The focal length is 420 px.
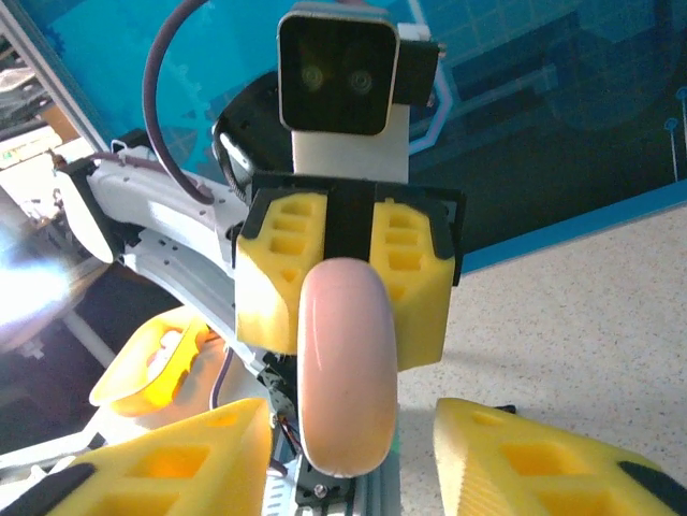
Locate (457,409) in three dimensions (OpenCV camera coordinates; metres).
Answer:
(0.022, 0.028, 0.081)

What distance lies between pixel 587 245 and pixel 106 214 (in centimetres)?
62.6

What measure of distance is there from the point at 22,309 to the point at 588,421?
208.8 centimetres

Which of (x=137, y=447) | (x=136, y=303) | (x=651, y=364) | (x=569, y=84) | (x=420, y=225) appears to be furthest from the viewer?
(x=136, y=303)

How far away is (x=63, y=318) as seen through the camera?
179.2 centimetres

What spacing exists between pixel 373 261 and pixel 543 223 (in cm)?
68.2

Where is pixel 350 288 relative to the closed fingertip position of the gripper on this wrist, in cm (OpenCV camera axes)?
(0.0, -2.9, 0.2)

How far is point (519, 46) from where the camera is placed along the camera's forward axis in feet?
1.926

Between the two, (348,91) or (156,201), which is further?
(156,201)

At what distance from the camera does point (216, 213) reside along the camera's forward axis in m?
0.336

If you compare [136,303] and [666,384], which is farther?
[136,303]

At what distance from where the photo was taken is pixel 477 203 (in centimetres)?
70.8

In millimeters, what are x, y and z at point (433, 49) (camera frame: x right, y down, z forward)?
(33, -79, 155)

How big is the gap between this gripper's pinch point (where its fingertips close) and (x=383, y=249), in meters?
0.054

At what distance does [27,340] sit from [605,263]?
190.9 cm

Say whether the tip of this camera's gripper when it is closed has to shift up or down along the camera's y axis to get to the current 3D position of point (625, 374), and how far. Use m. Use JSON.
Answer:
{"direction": "down", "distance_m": 0.080}

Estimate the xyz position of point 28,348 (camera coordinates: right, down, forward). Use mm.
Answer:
(-1252, 341, 1643)

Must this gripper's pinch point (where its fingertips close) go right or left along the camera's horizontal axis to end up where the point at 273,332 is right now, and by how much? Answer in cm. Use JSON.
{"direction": "left", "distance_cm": 2.1}

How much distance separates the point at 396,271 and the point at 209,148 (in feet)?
2.136

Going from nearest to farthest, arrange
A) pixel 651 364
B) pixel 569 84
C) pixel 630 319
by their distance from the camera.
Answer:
pixel 651 364 < pixel 630 319 < pixel 569 84

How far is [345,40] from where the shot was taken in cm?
14.3

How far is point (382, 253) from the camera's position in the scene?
0.420 feet

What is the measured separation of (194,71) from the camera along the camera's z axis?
636 millimetres

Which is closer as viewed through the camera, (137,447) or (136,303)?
(137,447)

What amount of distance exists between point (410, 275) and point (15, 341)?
1924mm

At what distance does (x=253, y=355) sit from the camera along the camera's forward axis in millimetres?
437

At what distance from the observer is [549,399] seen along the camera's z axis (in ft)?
1.449
